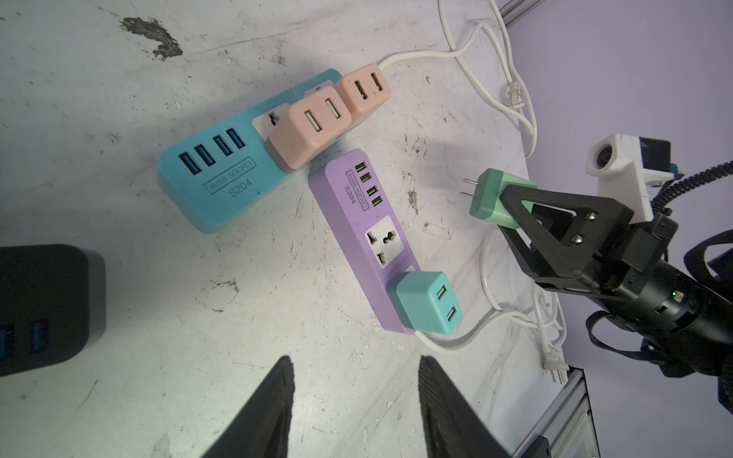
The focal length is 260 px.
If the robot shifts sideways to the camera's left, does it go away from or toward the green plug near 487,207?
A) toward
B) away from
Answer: B
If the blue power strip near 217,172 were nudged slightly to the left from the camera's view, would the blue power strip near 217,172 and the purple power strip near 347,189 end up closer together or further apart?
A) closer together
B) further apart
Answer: B
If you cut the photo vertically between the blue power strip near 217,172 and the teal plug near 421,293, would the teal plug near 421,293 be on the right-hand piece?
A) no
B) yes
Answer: B
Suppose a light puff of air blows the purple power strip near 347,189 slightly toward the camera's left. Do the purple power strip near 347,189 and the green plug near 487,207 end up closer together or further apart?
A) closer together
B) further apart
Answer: B
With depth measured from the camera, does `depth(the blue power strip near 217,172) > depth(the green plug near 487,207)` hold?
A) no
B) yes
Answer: A
